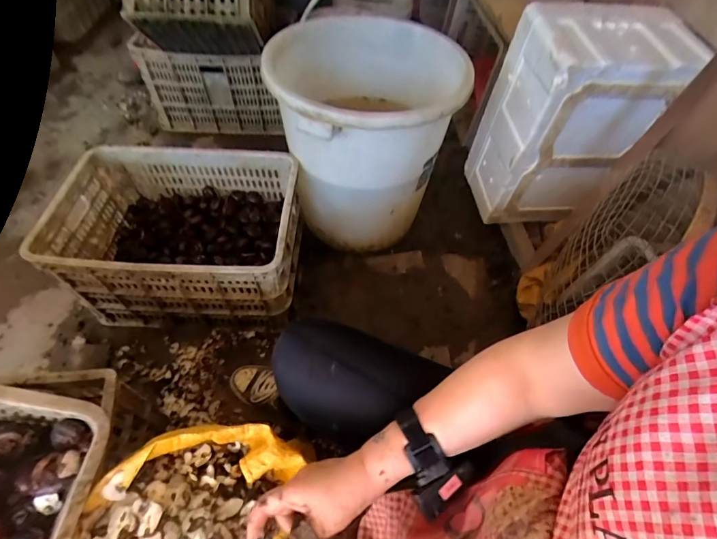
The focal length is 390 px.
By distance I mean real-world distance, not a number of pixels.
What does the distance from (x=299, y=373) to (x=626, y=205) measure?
1.903 feet

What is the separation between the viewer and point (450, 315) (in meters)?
1.050

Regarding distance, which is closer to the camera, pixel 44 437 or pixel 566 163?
pixel 44 437

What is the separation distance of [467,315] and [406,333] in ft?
0.591

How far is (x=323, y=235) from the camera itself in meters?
1.147

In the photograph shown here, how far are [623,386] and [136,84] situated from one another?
2.025 metres

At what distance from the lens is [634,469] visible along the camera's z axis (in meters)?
0.203

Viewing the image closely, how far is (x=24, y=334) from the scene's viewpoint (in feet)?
3.227

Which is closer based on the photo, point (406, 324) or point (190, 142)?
point (406, 324)

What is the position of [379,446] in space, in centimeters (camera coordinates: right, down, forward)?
(2.2, 18.5, 40.2)

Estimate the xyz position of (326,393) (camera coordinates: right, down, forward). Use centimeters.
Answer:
(-3.9, 15.1, 46.9)

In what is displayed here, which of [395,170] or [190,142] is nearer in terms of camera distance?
[395,170]

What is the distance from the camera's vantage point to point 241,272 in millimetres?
760

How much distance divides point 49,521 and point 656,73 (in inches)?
48.90

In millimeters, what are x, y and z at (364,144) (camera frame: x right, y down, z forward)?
(13, -256, 787)

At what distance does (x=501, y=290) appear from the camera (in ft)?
3.516

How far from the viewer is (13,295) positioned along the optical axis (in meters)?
1.042

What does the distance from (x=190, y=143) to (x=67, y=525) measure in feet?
4.278

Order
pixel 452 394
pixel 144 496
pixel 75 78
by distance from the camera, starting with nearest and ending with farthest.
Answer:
pixel 452 394 → pixel 144 496 → pixel 75 78

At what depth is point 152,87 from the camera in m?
1.360

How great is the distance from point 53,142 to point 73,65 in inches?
22.33

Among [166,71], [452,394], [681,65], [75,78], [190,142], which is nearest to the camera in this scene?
[452,394]

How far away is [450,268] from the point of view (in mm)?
1134
